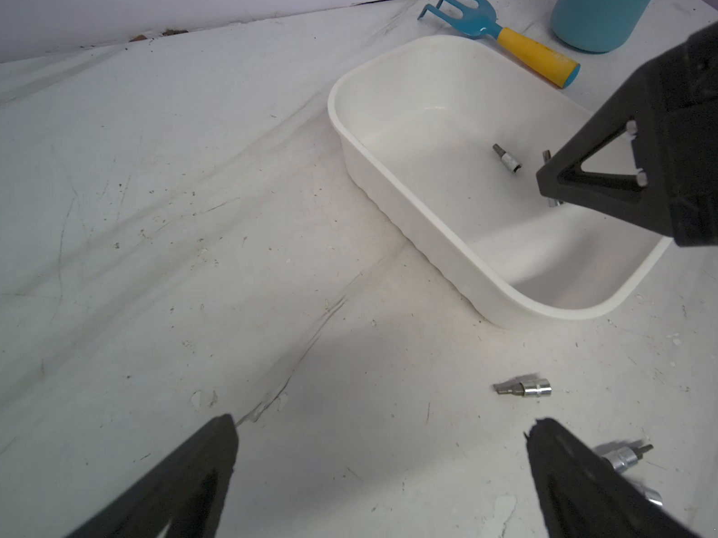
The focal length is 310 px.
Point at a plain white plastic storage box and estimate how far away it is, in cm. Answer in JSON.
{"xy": [422, 110], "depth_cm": 31.8}
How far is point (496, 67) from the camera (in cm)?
27.1
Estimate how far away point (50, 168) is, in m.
0.28
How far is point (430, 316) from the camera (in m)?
0.23
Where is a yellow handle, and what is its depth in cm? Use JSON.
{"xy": [555, 66], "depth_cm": 34.5}
